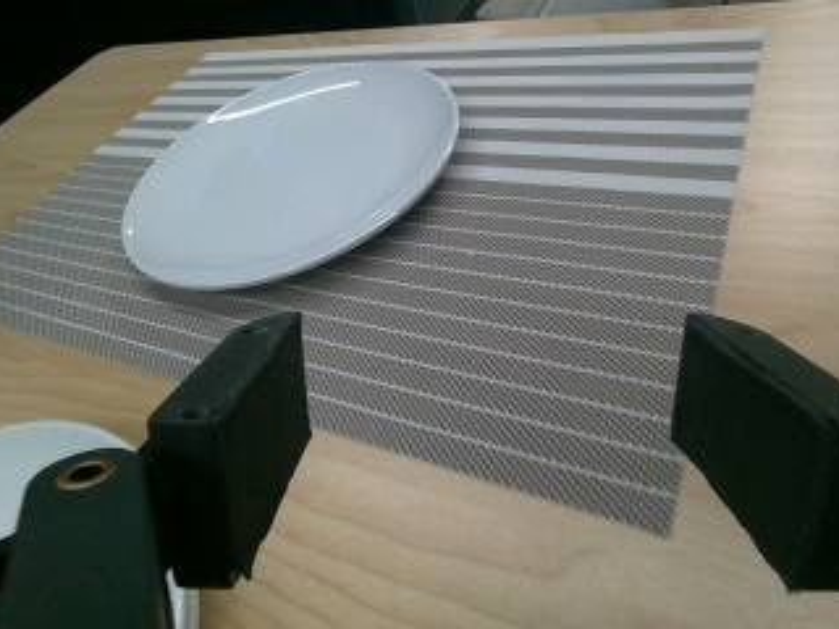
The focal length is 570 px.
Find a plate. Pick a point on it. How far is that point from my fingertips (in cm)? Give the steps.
Where the fingertips would meet: at (489, 347), depth: about 11.2 cm
Plate: at (281, 182), depth: about 34.1 cm
Ahead = object depth - fingertip depth = 34.1 - 11.2 = 22.9 cm
Right of the fingertips: about -10.6 cm
Down from the fingertips: about -8.6 cm
Total distance = sqrt(ahead^2 + right^2 + down^2) = sqrt(22.9^2 + (-10.6)^2 + (-8.6)^2) = 26.7 cm
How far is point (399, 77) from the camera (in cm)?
35.8
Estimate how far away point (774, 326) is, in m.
0.20
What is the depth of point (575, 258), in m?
0.25
